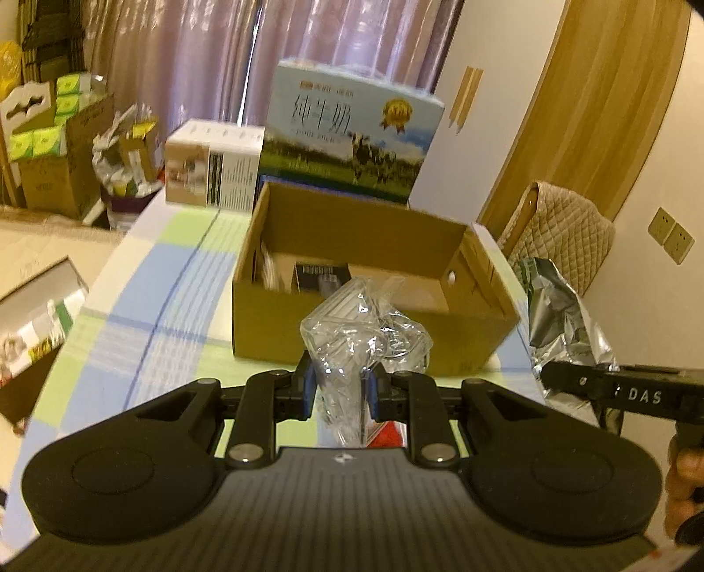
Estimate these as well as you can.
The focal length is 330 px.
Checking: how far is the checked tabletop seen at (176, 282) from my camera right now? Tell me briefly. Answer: About 438 mm.
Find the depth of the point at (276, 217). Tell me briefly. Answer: Somewhere near 486 mm.
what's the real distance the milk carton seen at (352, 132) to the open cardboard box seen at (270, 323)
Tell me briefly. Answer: Approximately 335 mm.
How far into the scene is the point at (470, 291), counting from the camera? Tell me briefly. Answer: Depth: 482 mm.
